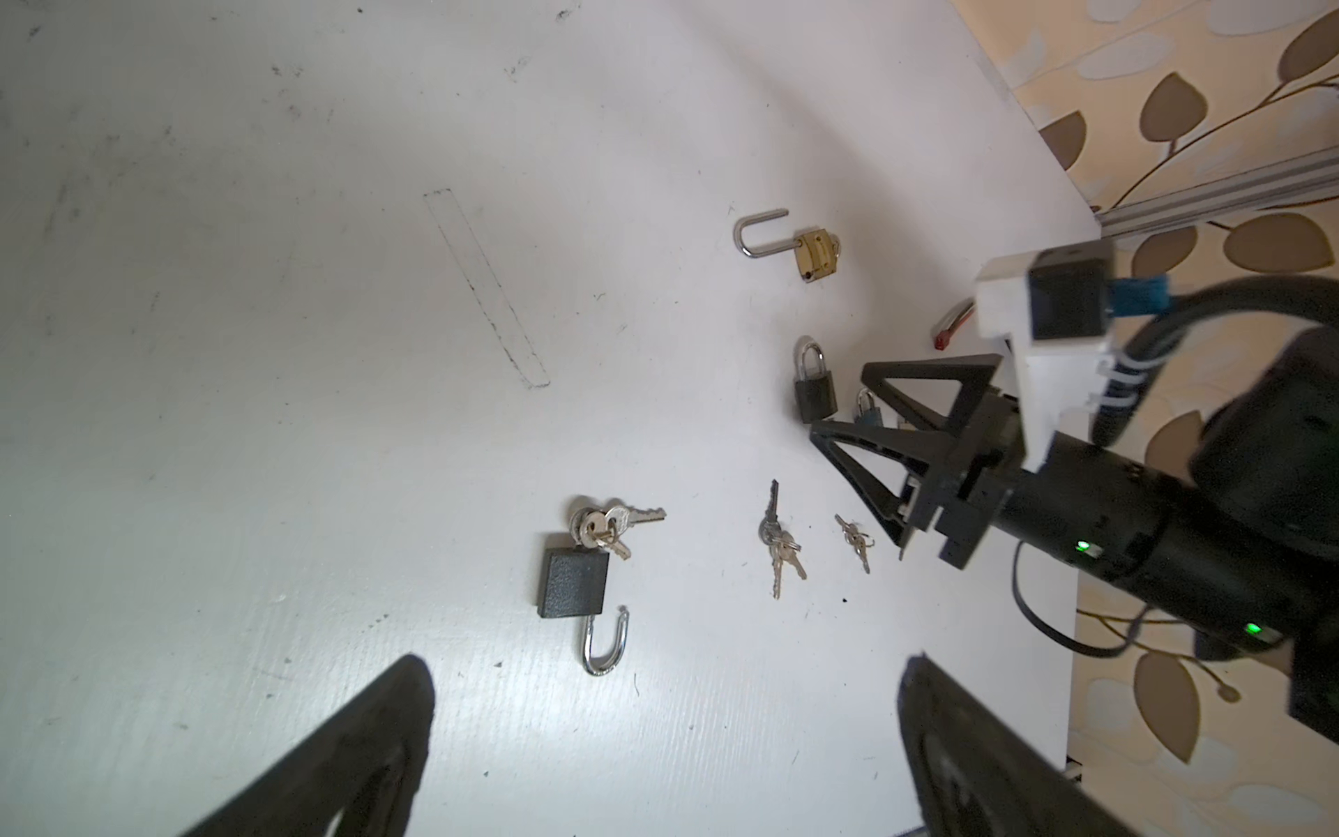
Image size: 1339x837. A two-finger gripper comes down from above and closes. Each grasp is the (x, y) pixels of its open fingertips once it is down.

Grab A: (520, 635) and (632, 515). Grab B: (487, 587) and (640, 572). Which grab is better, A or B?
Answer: B

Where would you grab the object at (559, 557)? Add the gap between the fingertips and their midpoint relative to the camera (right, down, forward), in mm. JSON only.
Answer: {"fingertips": [[509, 514], [639, 601]], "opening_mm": 85, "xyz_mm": [-45, 67, 232]}

